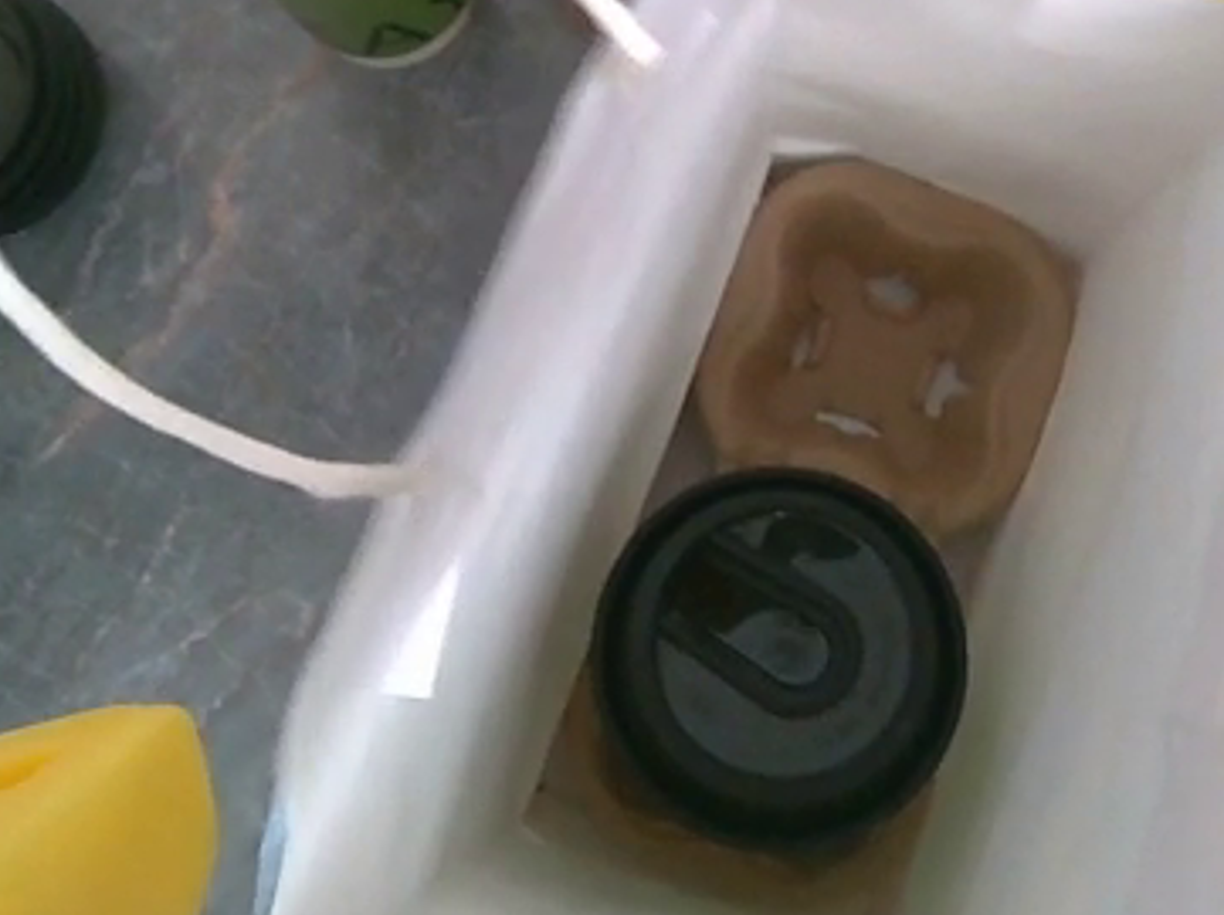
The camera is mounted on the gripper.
> Using screen coordinates where y increases downward, is the dy needed to move a cursor from the brown moulded-pulp carrier to the round black plastic lid positive or negative?
positive
> Pushing the brown moulded-pulp carrier from its right side in the image, would it travel toward the edge or the middle of the photo?
the middle
